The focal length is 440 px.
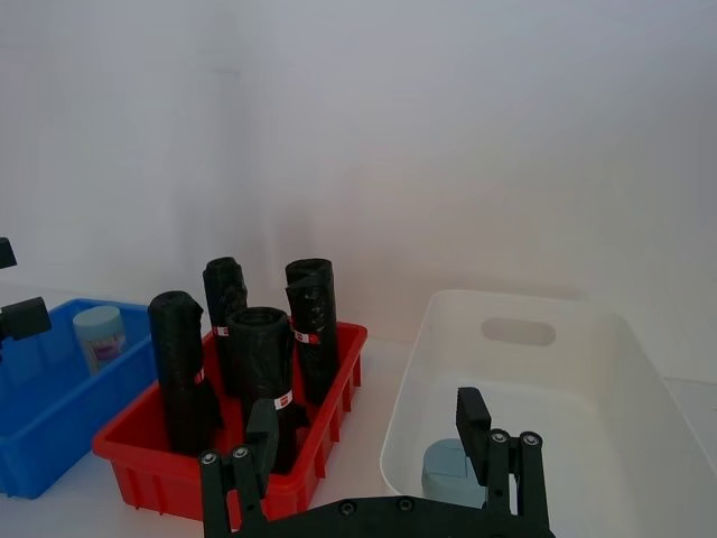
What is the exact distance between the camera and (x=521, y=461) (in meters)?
0.13

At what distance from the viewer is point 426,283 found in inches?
22.49

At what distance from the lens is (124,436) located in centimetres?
36.7

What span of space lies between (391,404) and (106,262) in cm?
52.0

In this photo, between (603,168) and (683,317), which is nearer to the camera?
(603,168)

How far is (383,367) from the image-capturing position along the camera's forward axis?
55.5 centimetres

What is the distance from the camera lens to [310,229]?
1.938 feet

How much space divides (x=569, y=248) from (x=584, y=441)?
208mm

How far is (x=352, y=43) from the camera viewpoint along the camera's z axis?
0.49 metres

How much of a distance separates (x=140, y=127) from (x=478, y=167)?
0.46 metres

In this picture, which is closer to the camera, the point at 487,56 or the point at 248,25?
the point at 487,56

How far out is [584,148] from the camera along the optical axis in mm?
463

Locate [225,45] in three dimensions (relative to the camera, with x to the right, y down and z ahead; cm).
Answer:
(-16.0, -27.3, 53.3)

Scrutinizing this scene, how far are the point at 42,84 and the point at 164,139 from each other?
200 millimetres

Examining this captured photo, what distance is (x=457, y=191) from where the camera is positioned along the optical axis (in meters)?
0.52

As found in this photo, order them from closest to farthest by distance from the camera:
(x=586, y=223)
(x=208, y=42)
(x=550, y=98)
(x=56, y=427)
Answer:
(x=56, y=427) → (x=550, y=98) → (x=586, y=223) → (x=208, y=42)

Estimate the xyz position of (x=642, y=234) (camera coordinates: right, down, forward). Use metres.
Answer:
(0.311, -0.038, 0.477)

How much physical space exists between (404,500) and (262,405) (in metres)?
0.07

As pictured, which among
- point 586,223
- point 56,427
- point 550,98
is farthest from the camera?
point 586,223

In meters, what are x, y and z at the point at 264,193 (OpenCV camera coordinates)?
(-0.123, -0.102, 0.590)

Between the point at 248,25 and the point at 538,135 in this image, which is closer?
the point at 538,135

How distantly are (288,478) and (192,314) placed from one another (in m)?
0.15

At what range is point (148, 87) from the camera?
0.58m
